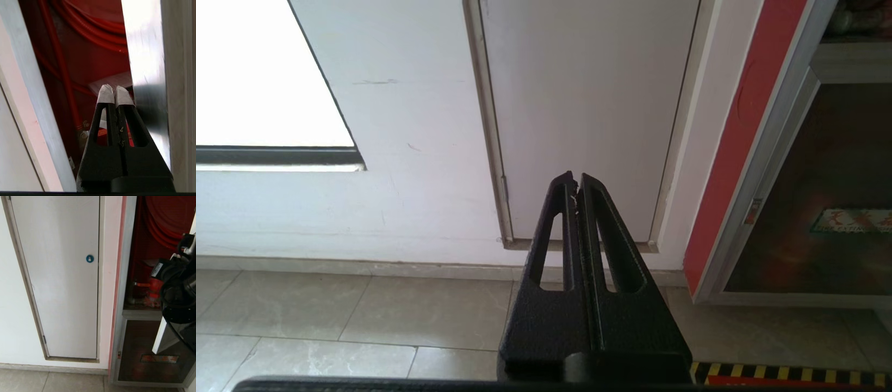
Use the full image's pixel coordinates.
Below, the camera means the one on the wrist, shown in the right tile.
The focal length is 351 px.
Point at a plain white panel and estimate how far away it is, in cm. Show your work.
Position in the image: (587, 109)
Opposite edges: (497, 121), (673, 121)
Apparent size = 673 - 497 = 176 px
True size: about 50.5 cm
Depth = focal length * true size / apparent size = 351 * 50.5 / 176 = 100.7 cm
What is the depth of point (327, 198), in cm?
123.6
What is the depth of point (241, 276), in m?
1.515
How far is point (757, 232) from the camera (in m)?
0.927
